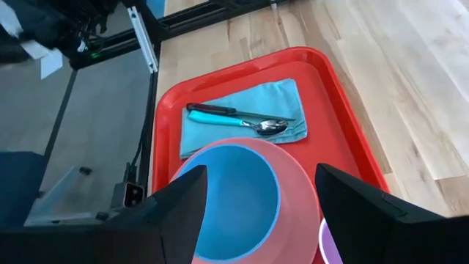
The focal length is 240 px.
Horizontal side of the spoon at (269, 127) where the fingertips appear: left
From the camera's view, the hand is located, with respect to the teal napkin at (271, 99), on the left.
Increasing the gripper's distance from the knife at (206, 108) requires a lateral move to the right.
